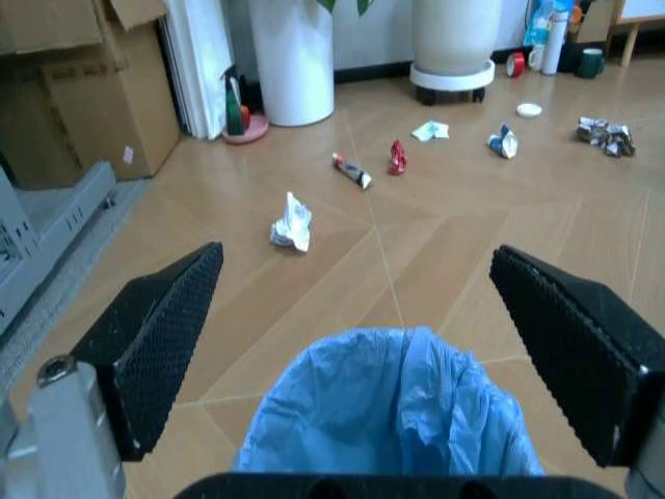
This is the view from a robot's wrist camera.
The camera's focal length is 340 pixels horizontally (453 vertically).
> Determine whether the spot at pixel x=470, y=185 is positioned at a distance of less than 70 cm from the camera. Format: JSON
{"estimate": false}
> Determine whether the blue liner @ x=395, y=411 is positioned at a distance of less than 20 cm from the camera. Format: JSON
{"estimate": false}
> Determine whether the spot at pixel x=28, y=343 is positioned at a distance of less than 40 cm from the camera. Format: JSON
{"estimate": false}
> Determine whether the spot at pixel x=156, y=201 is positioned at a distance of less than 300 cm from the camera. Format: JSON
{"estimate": true}
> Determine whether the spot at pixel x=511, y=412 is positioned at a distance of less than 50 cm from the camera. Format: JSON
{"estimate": true}
